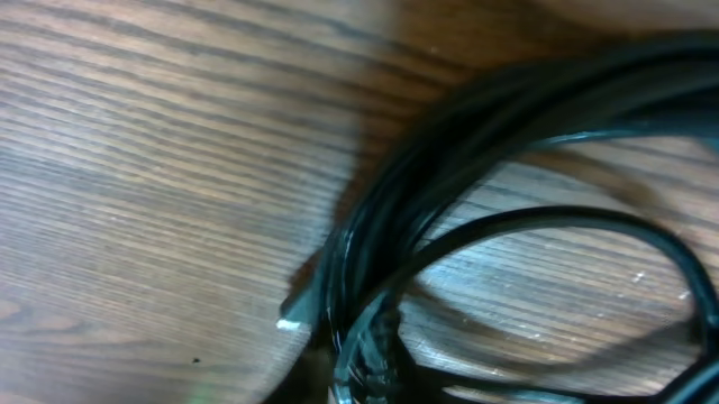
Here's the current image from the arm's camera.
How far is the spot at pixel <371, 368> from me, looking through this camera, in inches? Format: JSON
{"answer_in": 4.1}
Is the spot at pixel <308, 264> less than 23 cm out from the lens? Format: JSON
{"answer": true}
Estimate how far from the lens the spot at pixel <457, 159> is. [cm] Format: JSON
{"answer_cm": 8.1}
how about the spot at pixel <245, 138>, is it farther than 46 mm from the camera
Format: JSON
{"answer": true}
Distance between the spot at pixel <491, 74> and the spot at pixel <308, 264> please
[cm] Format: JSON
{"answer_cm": 7.7}
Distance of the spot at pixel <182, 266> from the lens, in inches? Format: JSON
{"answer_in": 5.3}
